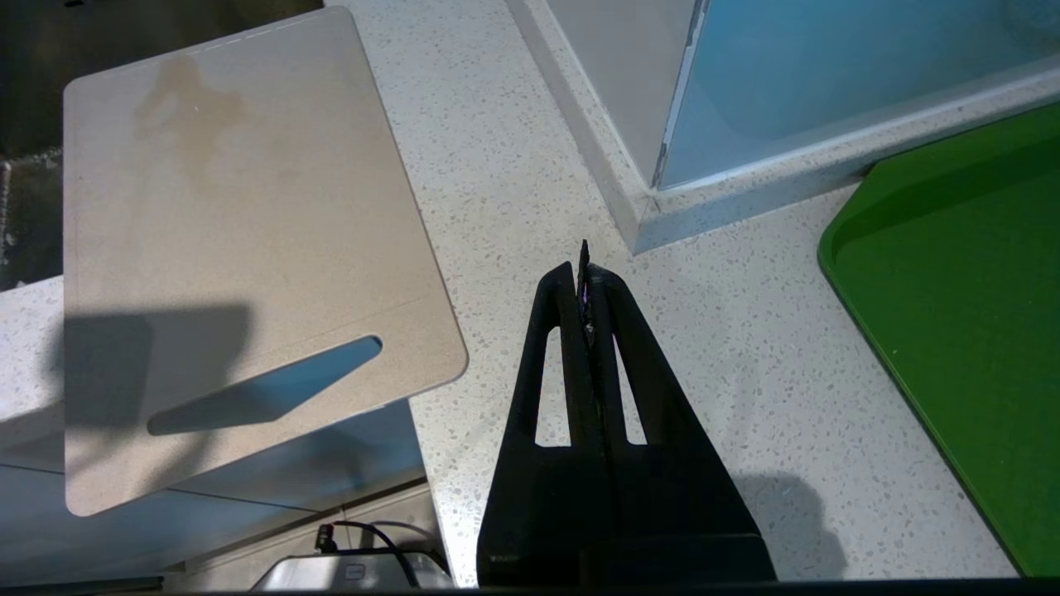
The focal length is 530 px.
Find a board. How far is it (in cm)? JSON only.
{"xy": [232, 232], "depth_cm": 37.9}
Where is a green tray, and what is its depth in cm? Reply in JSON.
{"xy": [961, 314], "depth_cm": 34.1}
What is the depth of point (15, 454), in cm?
37.0
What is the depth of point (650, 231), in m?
0.354
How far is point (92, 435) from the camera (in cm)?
32.0
